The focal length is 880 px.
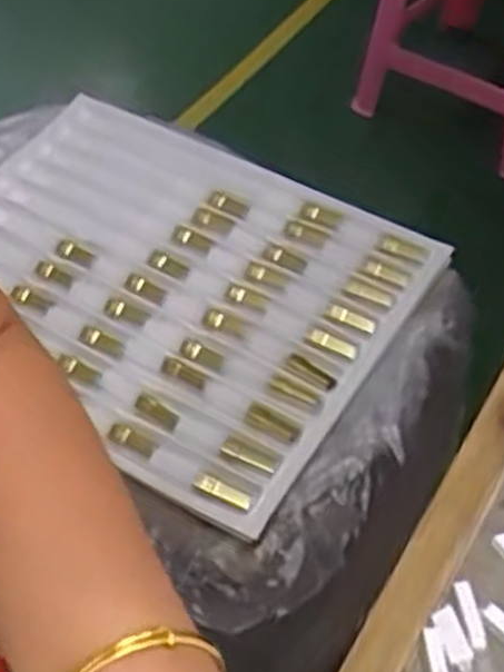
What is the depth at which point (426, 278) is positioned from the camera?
75.2 centimetres

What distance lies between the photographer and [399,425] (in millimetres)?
664

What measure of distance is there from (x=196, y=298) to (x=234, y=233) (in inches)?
3.42

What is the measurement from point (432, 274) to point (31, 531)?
52.2 cm

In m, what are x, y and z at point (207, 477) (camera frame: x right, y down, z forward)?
(-0.031, 0.098, 0.618)

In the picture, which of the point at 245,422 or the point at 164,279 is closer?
the point at 245,422

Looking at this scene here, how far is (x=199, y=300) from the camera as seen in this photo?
721mm

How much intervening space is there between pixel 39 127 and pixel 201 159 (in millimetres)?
184

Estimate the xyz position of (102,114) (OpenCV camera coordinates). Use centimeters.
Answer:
(-15.4, -23.0, 88.7)

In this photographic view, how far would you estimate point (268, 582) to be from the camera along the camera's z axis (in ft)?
1.970

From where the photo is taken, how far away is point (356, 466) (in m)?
0.635

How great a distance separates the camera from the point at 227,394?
0.665 metres

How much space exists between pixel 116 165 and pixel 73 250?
13.5cm

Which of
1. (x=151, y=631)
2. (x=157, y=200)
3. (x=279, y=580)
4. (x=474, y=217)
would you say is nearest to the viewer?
(x=151, y=631)

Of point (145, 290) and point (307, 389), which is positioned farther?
point (145, 290)

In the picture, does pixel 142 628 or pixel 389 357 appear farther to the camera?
pixel 389 357

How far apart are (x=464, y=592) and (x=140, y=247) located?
1.513 feet

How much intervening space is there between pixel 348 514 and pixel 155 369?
7.08 inches

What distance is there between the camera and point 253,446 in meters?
0.637

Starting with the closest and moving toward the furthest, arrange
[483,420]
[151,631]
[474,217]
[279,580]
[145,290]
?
[151,631]
[483,420]
[279,580]
[145,290]
[474,217]

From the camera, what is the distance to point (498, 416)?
41.2 cm

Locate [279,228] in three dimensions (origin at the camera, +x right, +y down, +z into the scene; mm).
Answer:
(25, -98, 797)

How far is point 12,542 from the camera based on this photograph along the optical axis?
301 millimetres
